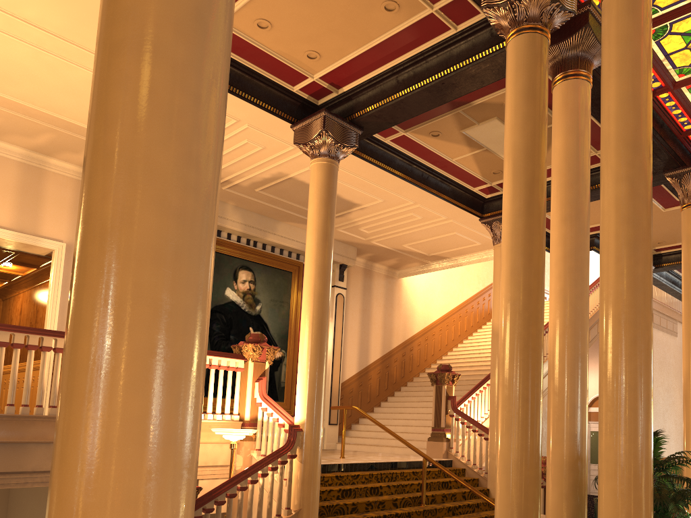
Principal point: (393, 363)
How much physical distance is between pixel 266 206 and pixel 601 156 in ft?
27.7

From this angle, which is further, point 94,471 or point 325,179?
point 325,179

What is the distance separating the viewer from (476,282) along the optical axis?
1882 centimetres

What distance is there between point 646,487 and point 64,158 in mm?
10119

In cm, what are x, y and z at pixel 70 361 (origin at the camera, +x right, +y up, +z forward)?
(-78, 0, 143)

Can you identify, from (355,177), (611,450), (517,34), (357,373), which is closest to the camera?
(611,450)

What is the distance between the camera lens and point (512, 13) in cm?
484

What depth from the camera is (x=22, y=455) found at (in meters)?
5.92

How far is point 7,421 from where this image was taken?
580cm

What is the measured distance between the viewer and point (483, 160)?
900 centimetres

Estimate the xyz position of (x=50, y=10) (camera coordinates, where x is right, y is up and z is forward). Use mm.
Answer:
(-3632, 3703, 6152)

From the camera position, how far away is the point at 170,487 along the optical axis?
1.45 meters

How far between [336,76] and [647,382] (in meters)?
5.24

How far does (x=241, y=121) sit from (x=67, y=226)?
3824 millimetres

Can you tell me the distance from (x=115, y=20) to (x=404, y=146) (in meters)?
7.54

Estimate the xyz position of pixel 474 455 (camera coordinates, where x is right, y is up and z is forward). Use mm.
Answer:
(1512, -1653, 10522)

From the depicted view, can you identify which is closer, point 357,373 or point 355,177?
point 355,177

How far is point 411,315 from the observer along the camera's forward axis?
53.8 ft

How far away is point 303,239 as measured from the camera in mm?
12802

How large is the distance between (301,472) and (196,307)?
18.3 feet

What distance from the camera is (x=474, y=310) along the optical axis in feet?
61.2

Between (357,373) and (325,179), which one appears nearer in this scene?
(325,179)

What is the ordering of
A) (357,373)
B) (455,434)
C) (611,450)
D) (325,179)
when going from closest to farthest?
1. (611,450)
2. (325,179)
3. (455,434)
4. (357,373)
